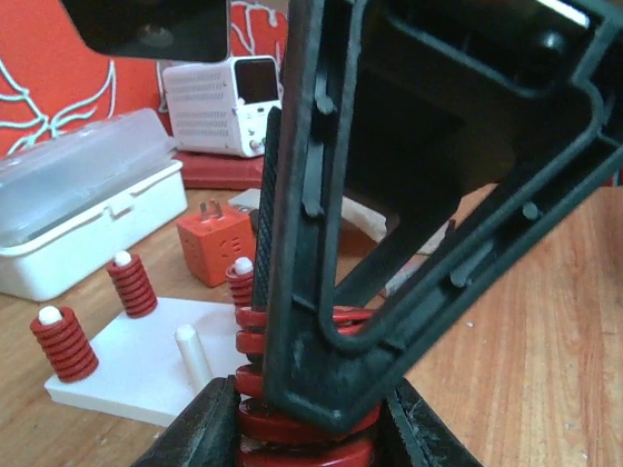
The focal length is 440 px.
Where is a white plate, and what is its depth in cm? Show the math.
Pixel: (111, 390)
Edges: (92, 409), (227, 305)
Span in pixels = √((227 − 92)² + (409 − 305)²) = 170 px
True span ≈ 13.0 cm
Depth = focal length × true span / span in pixels = 440 × 13.0 / 170 = 33.6 cm
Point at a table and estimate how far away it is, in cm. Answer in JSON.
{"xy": [565, 340], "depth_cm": 31.0}
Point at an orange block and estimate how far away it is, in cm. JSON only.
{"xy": [215, 246], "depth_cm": 42.9}
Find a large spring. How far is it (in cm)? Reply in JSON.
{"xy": [302, 451], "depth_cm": 7.5}
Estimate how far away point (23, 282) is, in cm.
45.5
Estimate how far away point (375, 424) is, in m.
0.083
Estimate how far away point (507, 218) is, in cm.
6.9
